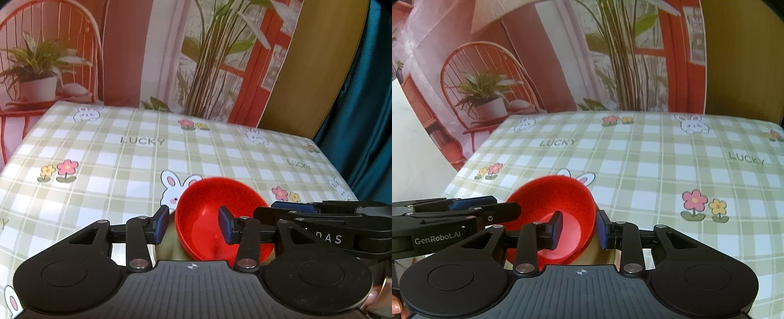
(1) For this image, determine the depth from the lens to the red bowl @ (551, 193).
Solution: approx. 0.185 m
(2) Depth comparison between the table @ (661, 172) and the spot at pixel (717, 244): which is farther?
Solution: the table @ (661, 172)
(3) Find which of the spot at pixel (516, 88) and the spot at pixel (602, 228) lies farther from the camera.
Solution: the spot at pixel (516, 88)
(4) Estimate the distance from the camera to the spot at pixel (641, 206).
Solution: approx. 0.268 m
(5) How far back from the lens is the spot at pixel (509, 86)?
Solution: approx. 0.568 m
